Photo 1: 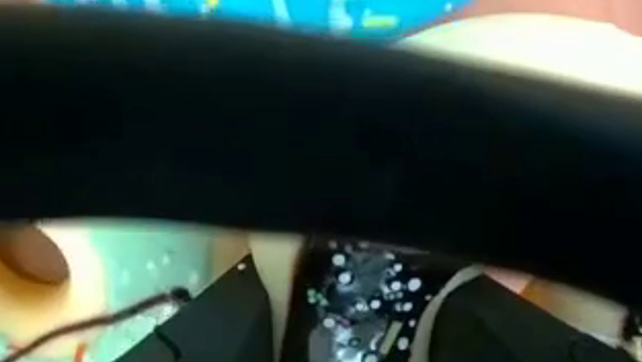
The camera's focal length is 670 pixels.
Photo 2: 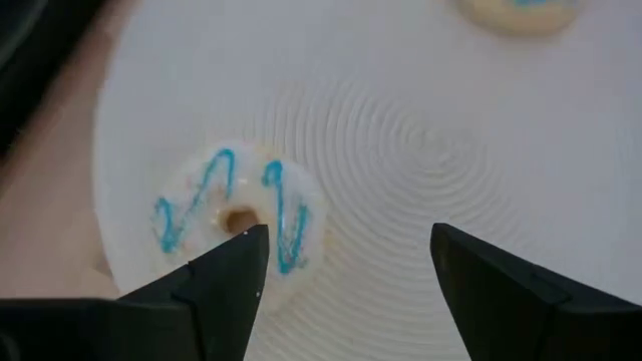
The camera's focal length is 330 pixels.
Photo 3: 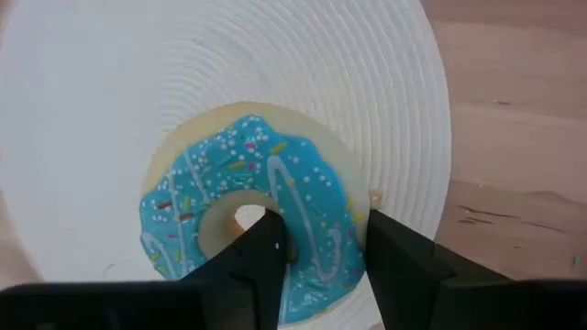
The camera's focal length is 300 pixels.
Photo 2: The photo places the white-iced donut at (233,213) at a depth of 14.8cm.
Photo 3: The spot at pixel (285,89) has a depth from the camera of 18.9cm.
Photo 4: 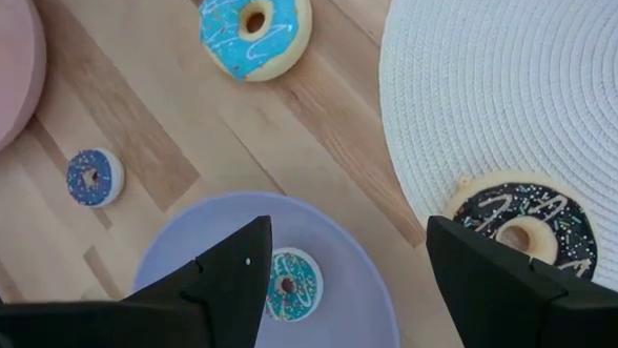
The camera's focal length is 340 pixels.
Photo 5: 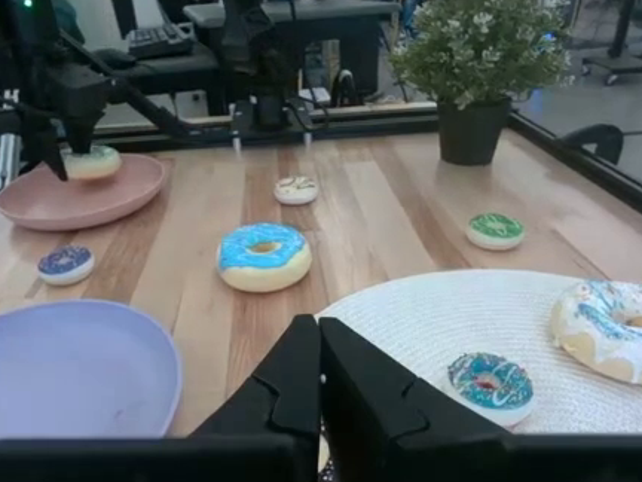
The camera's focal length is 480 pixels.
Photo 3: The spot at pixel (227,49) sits 19.6cm from the camera.
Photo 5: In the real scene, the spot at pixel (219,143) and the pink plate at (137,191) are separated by 19.7cm, point to point.
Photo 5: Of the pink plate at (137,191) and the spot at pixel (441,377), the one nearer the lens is the spot at pixel (441,377).
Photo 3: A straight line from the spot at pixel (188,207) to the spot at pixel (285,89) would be 11.8cm long.
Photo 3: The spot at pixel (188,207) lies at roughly 9.2cm from the camera.
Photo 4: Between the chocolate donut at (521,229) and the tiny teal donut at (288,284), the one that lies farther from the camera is the tiny teal donut.
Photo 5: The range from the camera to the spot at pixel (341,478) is 8.4cm.
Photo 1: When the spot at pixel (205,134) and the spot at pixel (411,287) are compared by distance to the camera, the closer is the spot at pixel (205,134).
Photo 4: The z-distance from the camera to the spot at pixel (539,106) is 21.0cm.
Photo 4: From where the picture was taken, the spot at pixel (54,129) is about 31.4cm away.
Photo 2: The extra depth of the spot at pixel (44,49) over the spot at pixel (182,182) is 3.0cm.
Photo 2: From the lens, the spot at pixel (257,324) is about 17.0cm away.
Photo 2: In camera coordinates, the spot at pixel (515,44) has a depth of 19.0cm.
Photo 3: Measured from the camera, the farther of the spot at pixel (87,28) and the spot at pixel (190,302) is the spot at pixel (87,28).
